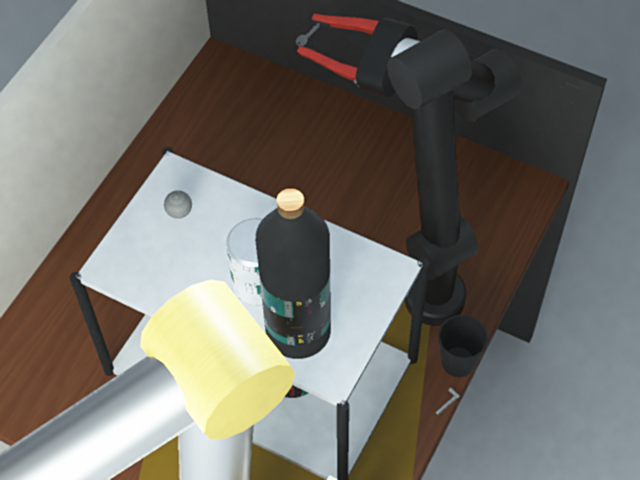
Query: Compute the depth of the ball @ (177,204) in camera coordinates. Measure in metres.
Result: 1.70m
Query: Checking: how far is pixel (293,14) from my camera right now, in metres?
Result: 2.13m
Query: how far away is the bottle @ (295,277) from the camera in this shot
Measure in metres.
Result: 1.43m
Query: I want to know how far the cup @ (461,344) is from the camera. Measure in metres.
Result: 1.94m
Query: What depth would a depth sensor at the camera report for pixel (24,418), in metres?
Result: 1.89m
Query: how far away is pixel (405,404) from the camera in this shot
Measure in metres.
Result: 1.90m
Query: How far does the camera sit from pixel (435,112), in metres?
Result: 1.60m
